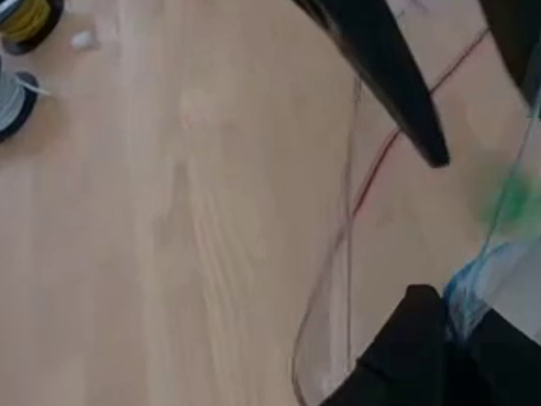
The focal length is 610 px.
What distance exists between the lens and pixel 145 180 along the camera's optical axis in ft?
1.37

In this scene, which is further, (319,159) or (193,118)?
(193,118)

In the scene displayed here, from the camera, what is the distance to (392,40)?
0.12 meters

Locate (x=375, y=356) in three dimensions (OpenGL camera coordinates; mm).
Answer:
(13, -19, -75)

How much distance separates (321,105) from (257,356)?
149 millimetres

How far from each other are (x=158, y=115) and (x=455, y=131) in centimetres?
21.6

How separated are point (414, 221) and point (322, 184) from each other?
62mm

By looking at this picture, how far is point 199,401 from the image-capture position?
1.082 feet

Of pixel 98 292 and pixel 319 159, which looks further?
pixel 98 292

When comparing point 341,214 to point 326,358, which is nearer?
point 326,358

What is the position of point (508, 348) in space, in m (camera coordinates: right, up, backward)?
(0.031, -0.019, -0.074)

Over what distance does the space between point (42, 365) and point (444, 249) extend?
25.9cm

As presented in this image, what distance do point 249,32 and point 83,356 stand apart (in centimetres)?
23.1

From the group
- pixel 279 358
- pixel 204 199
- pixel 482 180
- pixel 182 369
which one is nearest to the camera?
pixel 482 180

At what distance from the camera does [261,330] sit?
0.33m

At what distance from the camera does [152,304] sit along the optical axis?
1.225 feet

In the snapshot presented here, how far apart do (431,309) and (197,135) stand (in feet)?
1.09

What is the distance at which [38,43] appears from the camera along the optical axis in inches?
21.73

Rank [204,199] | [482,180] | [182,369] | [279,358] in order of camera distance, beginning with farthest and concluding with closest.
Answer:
[204,199] > [182,369] > [279,358] > [482,180]

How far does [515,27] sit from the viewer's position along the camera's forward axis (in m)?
0.12

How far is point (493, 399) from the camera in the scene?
0.07m

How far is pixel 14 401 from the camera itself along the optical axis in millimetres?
402

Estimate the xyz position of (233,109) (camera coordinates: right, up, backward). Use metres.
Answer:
(-0.022, 0.060, -0.403)
